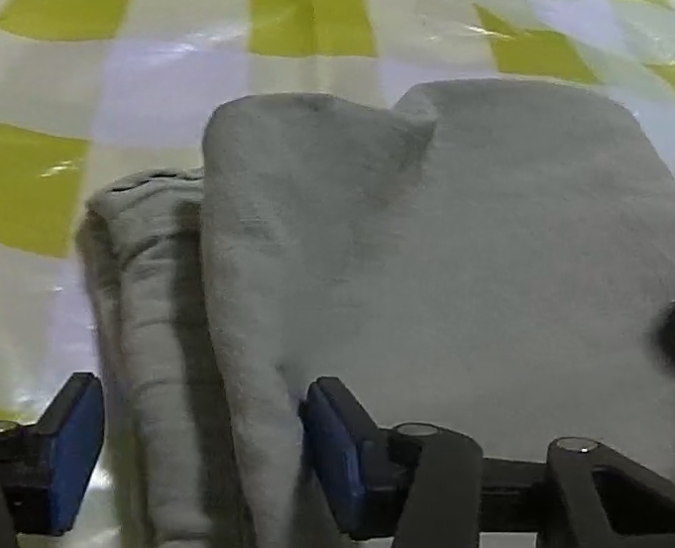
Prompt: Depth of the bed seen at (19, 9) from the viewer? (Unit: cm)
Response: 29cm

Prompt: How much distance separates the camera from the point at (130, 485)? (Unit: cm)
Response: 17cm

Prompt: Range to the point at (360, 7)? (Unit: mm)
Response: 323mm

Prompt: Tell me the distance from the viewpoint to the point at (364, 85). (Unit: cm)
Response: 29cm

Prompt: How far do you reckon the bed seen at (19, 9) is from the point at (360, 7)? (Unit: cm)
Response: 16cm

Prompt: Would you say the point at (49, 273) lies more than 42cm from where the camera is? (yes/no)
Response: no

